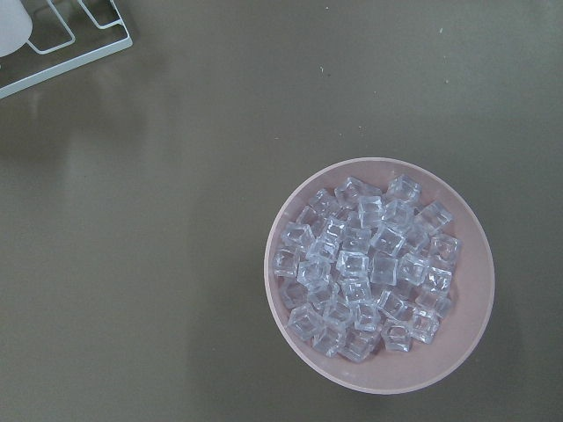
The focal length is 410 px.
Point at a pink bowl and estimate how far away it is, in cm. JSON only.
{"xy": [390, 373], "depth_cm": 36.0}
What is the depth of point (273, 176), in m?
0.460
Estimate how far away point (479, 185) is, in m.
0.475
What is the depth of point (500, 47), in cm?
51.8
